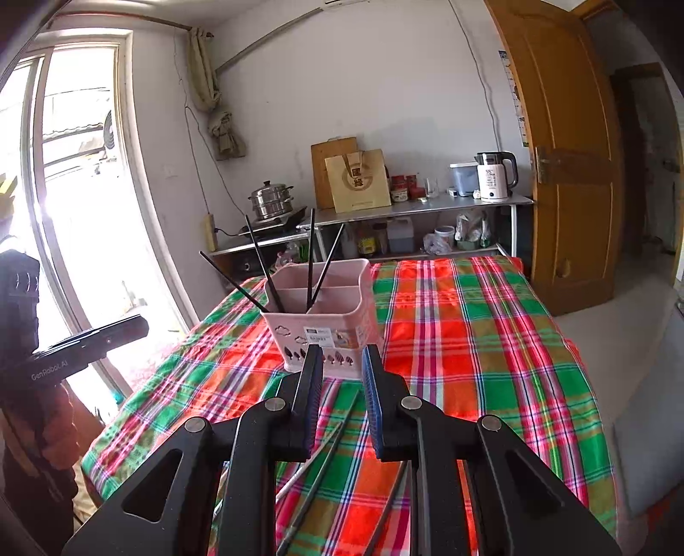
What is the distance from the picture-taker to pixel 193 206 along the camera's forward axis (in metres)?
1.38

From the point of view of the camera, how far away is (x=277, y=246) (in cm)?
156.3

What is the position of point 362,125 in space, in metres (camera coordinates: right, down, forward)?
(0.139, -1.011, 1.425)

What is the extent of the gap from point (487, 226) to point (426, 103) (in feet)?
2.76

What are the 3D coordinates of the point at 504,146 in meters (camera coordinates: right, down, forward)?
(1.025, -0.875, 1.236)

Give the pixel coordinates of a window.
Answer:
(72, 205)

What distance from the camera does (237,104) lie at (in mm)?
1475

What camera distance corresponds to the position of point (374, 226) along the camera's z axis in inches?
62.72

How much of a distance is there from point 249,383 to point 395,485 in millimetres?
274

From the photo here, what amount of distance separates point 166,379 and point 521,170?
1.97m

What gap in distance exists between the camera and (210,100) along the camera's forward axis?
1267 millimetres

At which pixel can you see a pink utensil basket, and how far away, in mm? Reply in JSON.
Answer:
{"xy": [329, 324], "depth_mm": 324}

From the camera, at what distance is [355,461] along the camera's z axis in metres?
0.24

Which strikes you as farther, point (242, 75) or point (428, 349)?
point (242, 75)

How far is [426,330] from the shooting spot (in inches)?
16.20

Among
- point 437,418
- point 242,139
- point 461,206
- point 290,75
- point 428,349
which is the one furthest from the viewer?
point 242,139

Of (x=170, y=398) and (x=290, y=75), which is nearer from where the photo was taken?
(x=170, y=398)

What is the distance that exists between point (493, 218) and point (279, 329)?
151.6 cm

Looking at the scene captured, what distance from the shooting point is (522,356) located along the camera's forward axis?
0.968 ft
